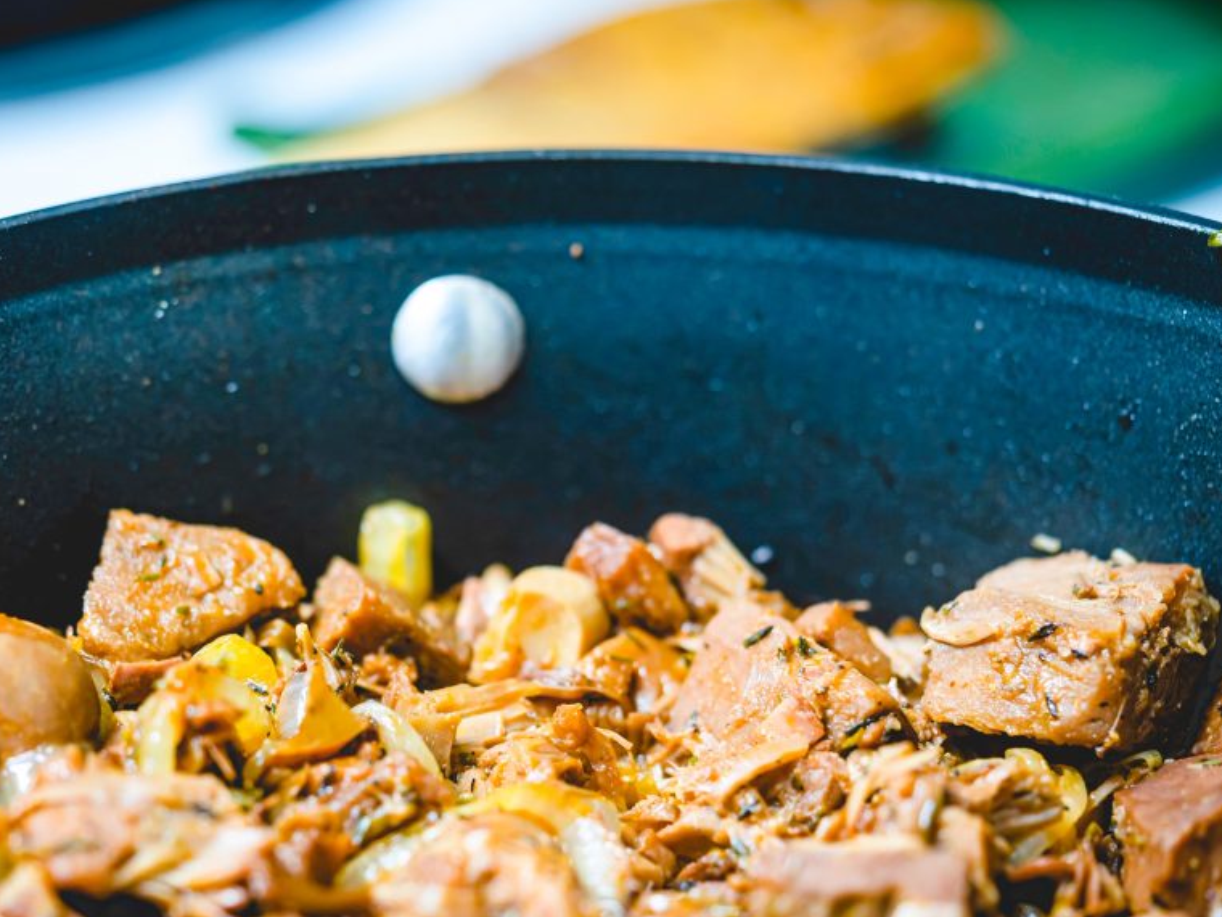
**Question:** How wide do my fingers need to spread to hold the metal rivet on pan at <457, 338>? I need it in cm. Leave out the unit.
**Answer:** 1.4

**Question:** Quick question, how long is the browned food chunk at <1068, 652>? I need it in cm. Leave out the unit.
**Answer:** 2.7

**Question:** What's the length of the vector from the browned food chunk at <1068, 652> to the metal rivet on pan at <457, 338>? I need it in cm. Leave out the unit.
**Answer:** 7.0

